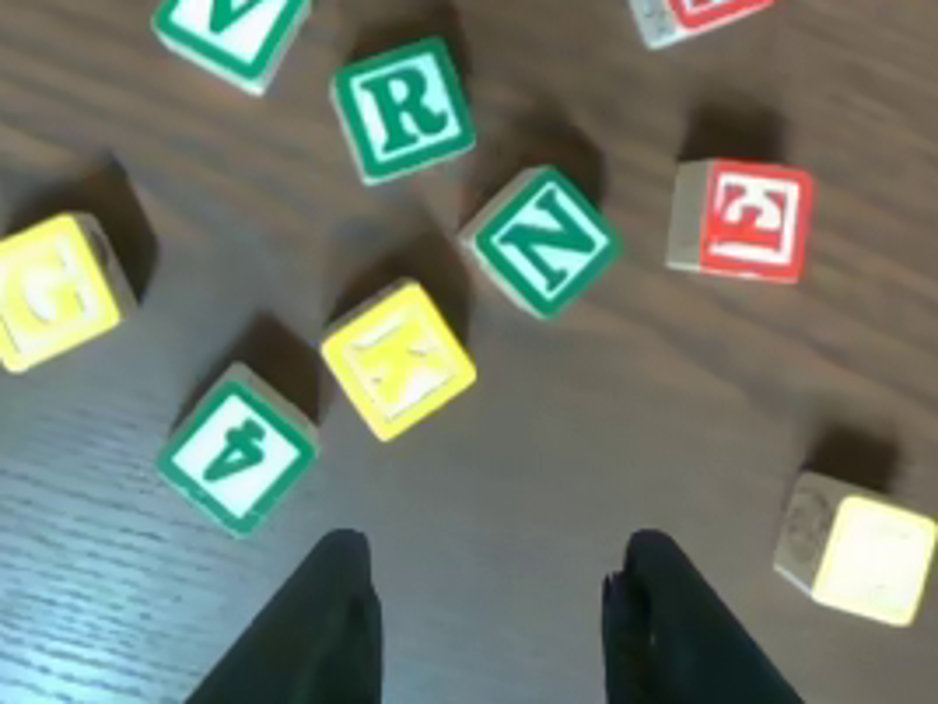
- Is the yellow cube at [393, 352]'s width under 0.07 metres?
- Yes.
- Camera distance of the yellow block at [876, 562]?
- 0.307 metres.
